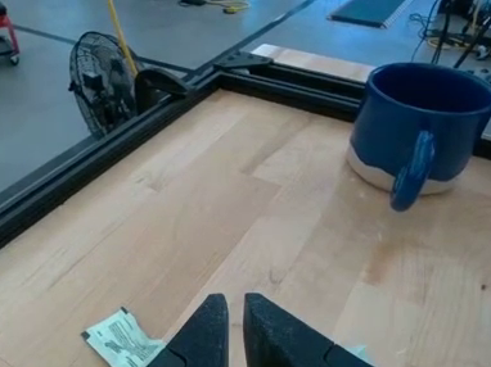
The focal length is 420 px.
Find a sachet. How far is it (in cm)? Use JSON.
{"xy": [122, 344], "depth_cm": 26.8}
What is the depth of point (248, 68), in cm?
55.4
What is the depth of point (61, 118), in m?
2.290
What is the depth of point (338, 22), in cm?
341.8
